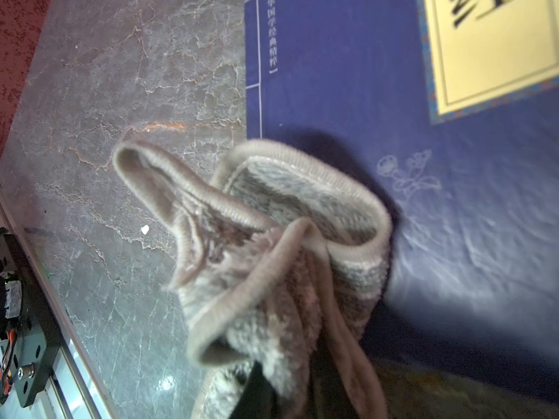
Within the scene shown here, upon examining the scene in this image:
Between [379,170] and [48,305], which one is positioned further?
[48,305]

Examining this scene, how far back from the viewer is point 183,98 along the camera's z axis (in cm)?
18.0

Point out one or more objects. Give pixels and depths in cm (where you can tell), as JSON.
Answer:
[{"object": "bunched grey terry cloth", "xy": [281, 232]}, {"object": "book", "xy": [490, 217], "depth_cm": 6.6}]

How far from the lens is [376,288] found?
7.7 cm

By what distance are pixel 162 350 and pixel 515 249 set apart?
190 millimetres

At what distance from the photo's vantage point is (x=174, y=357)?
0.154 metres

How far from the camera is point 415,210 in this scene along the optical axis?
78 millimetres

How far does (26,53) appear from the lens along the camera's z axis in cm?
39.6

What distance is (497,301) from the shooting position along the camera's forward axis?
0.214 feet

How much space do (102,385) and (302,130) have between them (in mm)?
232

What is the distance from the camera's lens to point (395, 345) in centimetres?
8.1

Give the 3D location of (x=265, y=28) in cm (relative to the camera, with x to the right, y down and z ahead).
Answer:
(-0.7, -9.3, 12.9)

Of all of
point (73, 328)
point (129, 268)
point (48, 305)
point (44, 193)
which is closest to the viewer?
point (129, 268)

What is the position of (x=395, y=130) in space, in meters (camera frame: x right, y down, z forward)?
(0.043, -0.027, 0.084)

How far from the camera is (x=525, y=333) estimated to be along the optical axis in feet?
0.205

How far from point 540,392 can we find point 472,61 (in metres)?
0.096

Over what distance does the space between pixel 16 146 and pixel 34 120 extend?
6.0cm

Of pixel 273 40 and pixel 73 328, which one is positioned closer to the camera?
pixel 273 40
